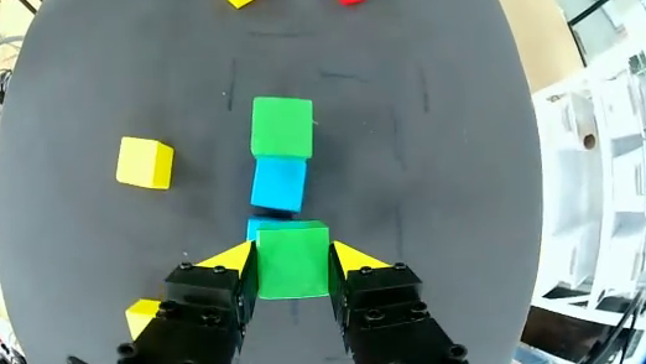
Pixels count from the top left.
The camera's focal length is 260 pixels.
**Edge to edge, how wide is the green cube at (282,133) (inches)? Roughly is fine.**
1 in

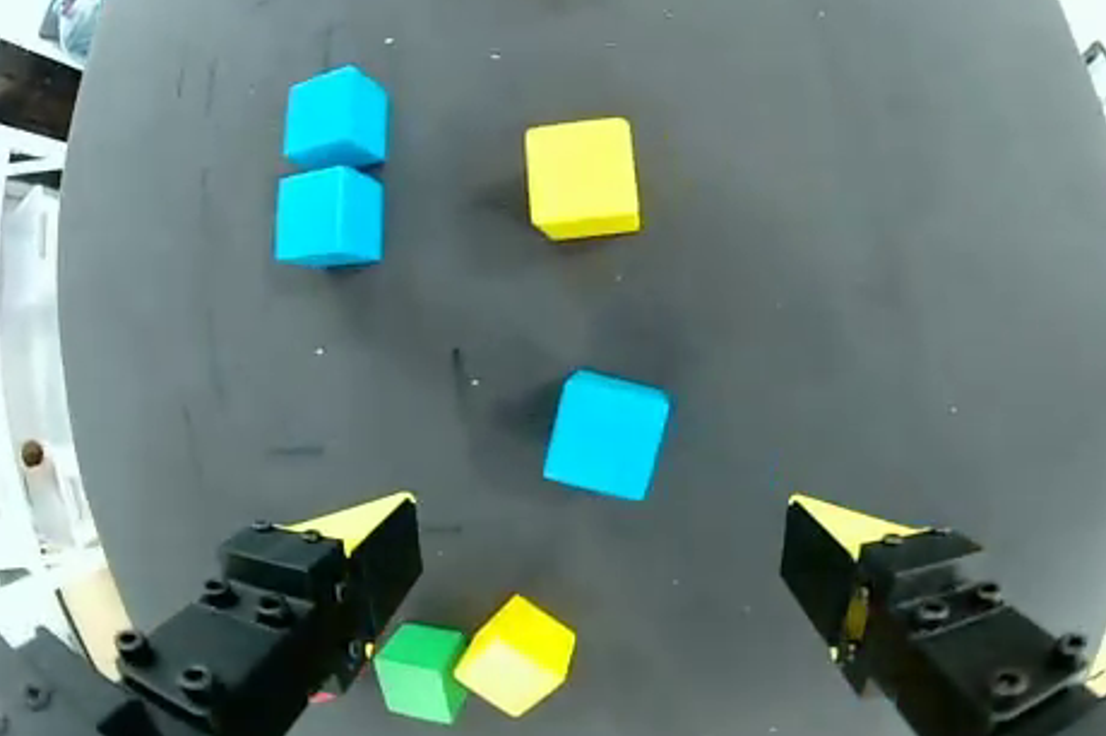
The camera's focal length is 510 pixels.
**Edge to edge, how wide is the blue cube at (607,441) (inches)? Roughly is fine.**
1 in

